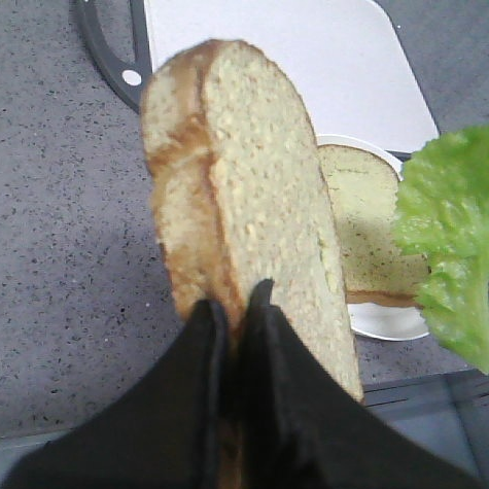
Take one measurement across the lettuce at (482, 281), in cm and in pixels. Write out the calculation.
Actual span ≈ 13.5 cm
Opposite edges: (482, 127), (482, 371)
Span in pixels = 371 - 127 = 244 px
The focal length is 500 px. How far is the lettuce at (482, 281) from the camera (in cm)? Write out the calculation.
Depth = focal length · actual span / span in pixels = 500 · 13.5 / 244 = 27.7 cm
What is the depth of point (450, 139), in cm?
29.3
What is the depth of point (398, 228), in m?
0.300
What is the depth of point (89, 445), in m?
0.061
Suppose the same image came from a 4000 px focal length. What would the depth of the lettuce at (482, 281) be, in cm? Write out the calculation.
Depth = focal length · actual span / span in pixels = 4000 · 13.5 / 244 = 221.3 cm
